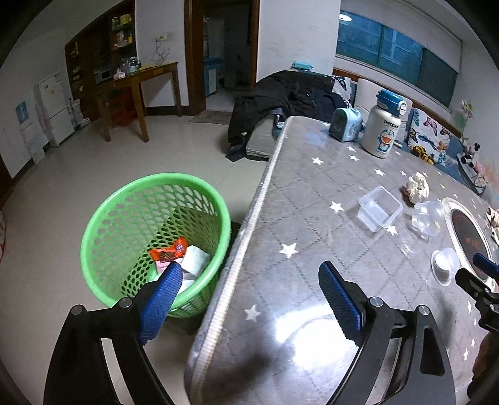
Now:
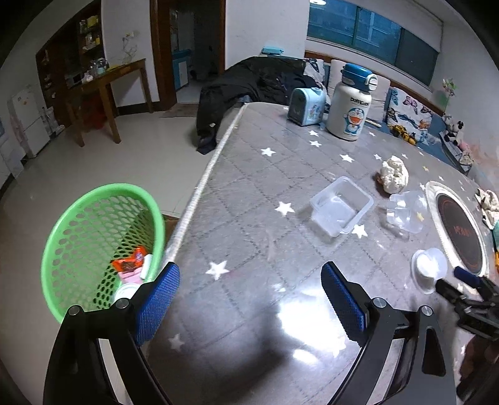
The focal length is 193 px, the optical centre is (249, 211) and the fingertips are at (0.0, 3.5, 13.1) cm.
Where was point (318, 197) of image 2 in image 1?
[362, 200]
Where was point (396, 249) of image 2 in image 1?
[419, 247]
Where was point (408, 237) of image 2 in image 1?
[428, 239]
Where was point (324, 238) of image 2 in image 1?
[367, 232]
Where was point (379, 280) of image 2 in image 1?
[407, 269]
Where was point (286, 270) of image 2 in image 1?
[342, 254]
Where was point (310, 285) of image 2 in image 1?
[360, 266]
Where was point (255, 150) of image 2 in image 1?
[307, 158]
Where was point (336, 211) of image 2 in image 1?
[374, 213]
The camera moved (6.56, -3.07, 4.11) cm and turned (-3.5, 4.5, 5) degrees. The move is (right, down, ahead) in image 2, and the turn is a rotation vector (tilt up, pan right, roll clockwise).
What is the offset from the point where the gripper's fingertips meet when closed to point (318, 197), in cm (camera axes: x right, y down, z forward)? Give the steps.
In image 1: (362, 200)
Lens distortion: too large to triangulate
Depth: about 22.3 cm
Right of the camera: about 8.4 cm
Down from the camera: about -1.8 cm
From the fingertips = (right, down, depth) - fingertips = (8.4, -1.8, 22.3) - (0.0, 3.5, 13.1) = (8.4, -5.3, 9.2) cm
Is that point where the fingertips would close? no
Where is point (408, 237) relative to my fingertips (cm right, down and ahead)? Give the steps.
In image 1: (428, 239)
Lens distortion: too large to triangulate
Depth: about 21.7 cm
Right of the camera: about 24.4 cm
Down from the camera: about 4.0 cm
From the fingertips = (right, down, depth) - fingertips = (24.4, 4.0, 21.7) - (0.0, 3.5, 13.1) = (24.4, 0.5, 8.6) cm
Is that point where the fingertips would close? no
